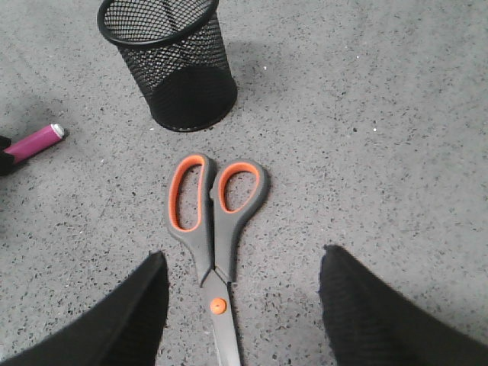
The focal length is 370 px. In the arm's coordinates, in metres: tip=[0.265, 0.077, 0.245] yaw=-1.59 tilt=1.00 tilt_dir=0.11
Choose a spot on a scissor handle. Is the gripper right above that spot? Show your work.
Scissor handle: at (197, 238)
Where the gripper would land: (290, 354)
Gap right in the image ≈ -0.056 m
Gap up in the image ≈ 0.073 m
Image right, in the arm's axes = (cos(yaw), sin(yaw)) = (cos(-1.59), sin(-1.59)) = (-0.019, -1.000)
Image up, in the arm's axes = (-sin(yaw), cos(yaw)) = (1.000, -0.019)
Move = gap right · image right + gap up · image up = -0.056 · (-0.019, -1.000) + 0.073 · (1.000, -0.019) = (0.074, 0.055) m
Goal = tip + move = (0.265, 0.077) + (0.074, 0.055) = (0.339, 0.132) m
Length of the move = √(0.074² + 0.055²) = 0.092 m
Lined up (within 0.02 m)? 0.092 ≥ 0.02, so no
